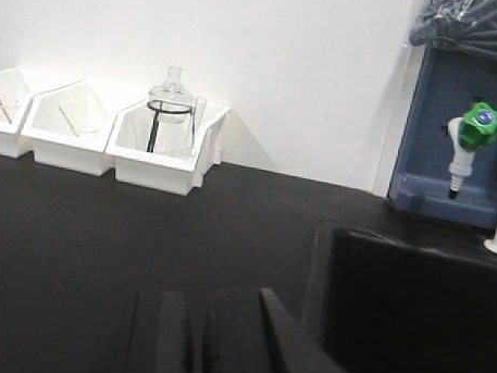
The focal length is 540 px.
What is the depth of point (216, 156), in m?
1.027
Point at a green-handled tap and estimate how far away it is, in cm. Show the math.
Pixel: (479, 127)
Opposite edges: (469, 151), (488, 106)
Size in the image = sqrt((488 - 469)**2 + (151 - 106)**2) = 49 px
True size ~ 5.5 cm
Depth = focal length * true size / size in the image = 540 * 5.5 / 49 = 60.6 cm
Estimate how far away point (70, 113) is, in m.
1.026
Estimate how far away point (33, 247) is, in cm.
67.6
